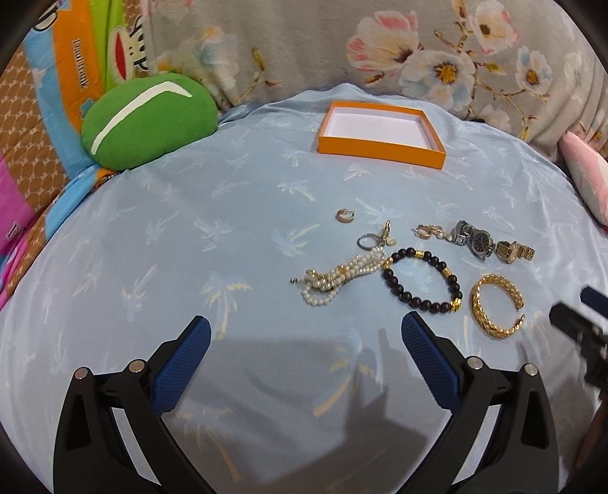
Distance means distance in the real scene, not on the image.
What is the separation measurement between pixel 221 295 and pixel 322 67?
569 mm

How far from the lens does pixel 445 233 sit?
0.20 m

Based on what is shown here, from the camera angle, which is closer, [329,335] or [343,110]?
[329,335]

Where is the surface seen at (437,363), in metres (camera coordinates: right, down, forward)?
(0.051, 0.045, 0.071)

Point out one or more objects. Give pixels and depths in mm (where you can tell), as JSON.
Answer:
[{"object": "floral grey blanket", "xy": [380, 49]}, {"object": "gold bangle", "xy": [494, 308]}, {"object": "gold watch", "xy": [513, 251]}, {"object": "black bead bracelet", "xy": [422, 279]}, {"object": "green cushion", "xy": [146, 122], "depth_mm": 371}, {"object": "silver watch", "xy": [473, 239], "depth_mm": 186}]

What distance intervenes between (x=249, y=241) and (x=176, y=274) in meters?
0.07

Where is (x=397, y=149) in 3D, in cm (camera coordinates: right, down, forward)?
(14.4, -15.0, 31.8)

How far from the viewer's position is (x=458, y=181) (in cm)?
28.9

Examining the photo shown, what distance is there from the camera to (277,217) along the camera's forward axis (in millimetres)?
231

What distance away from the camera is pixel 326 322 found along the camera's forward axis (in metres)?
0.15

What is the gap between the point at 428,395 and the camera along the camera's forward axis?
0.10 metres

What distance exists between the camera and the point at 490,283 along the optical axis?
0.515 feet

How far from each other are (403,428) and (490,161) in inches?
19.64

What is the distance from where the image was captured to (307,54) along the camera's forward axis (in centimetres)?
42.5

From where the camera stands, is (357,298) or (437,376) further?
(357,298)

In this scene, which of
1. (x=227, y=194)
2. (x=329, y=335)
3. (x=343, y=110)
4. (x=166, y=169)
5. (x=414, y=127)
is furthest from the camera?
(x=343, y=110)

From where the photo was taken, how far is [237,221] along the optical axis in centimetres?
22.8

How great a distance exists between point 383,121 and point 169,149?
0.47 metres
